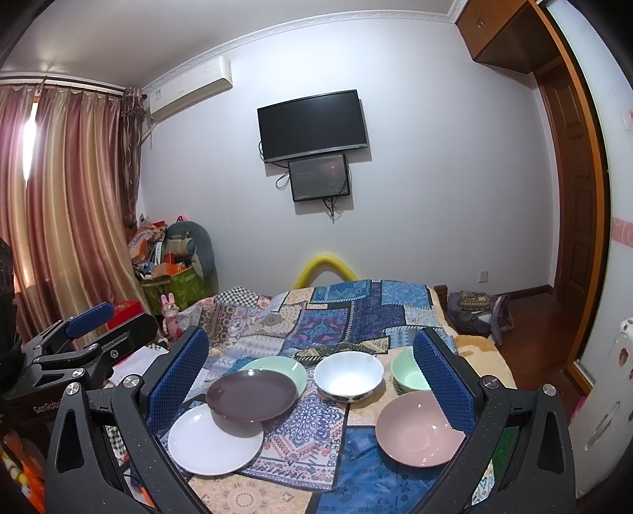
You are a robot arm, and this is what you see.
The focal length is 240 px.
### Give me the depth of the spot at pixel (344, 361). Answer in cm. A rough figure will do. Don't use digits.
fifty-two centimetres

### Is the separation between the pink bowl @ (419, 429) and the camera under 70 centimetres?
yep

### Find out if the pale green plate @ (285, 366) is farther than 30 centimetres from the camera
yep

